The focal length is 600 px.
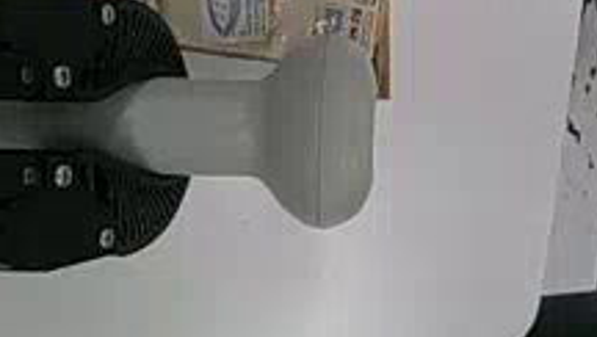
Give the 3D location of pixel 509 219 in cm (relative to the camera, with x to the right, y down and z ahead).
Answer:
(16.6, 4.0, 45.9)

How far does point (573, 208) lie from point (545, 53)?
145.8 cm

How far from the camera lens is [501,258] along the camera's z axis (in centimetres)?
46.1

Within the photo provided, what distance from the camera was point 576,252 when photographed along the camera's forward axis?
5.859ft

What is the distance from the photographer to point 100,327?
1.028 feet

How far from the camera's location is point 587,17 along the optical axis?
164.7 centimetres

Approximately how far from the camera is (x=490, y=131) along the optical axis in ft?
1.423

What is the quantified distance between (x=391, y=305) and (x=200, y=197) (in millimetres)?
159

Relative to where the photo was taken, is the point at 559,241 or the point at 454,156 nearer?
the point at 454,156

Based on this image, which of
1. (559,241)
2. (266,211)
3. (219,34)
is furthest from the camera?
(559,241)

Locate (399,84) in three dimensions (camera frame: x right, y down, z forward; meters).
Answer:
(0.066, -0.055, 0.384)

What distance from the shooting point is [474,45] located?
1.352 feet

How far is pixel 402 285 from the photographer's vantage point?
1.348ft

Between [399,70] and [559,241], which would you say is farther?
[559,241]

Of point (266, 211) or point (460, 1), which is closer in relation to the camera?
point (266, 211)

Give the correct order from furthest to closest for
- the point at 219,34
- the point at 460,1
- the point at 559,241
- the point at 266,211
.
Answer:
1. the point at 559,241
2. the point at 460,1
3. the point at 266,211
4. the point at 219,34

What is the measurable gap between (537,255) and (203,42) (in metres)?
0.351

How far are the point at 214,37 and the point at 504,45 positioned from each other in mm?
254

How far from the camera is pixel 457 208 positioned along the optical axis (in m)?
0.427

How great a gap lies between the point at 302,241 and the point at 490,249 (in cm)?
17.0

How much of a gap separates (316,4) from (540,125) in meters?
0.267

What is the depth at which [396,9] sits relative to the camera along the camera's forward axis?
374mm

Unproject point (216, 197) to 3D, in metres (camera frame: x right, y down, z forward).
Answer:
(-0.043, 0.015, 0.333)
